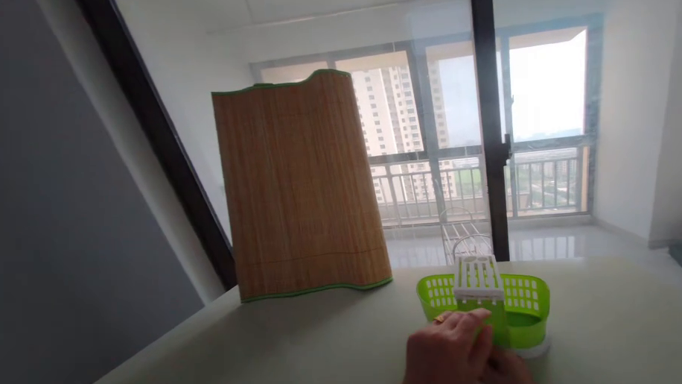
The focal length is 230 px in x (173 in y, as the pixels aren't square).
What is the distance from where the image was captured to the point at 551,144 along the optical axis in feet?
2.013

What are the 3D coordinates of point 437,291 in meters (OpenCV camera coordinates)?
(0.205, 0.289, 0.472)

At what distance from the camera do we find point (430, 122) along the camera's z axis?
71.66 inches

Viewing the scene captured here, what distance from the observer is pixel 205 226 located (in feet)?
3.949

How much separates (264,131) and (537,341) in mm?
935

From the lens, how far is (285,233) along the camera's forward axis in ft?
2.567

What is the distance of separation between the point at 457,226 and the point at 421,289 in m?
1.252

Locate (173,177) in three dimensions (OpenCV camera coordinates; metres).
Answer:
(-0.592, -0.073, 1.150)

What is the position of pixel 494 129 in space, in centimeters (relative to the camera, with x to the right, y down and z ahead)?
(46.7, -26.2, 62.1)

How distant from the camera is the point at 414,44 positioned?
2.006 m

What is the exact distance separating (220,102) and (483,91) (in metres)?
0.799

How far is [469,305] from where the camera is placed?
0.305 meters

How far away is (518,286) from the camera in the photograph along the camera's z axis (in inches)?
15.26

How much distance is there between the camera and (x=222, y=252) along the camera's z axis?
4.082ft

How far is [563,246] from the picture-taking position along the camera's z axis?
2.324 metres
